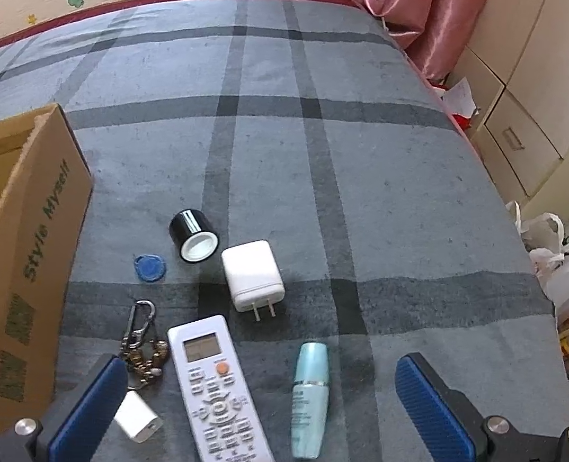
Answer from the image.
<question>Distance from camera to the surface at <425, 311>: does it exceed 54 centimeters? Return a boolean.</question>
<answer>false</answer>
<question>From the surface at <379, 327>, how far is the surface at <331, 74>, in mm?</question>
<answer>429 millimeters</answer>
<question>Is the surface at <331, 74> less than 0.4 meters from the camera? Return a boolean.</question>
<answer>false</answer>
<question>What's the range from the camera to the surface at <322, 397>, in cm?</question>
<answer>21.0 centimeters</answer>
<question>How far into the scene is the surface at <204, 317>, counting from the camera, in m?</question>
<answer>0.256 meters</answer>
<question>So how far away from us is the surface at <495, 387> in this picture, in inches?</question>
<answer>8.8 inches</answer>
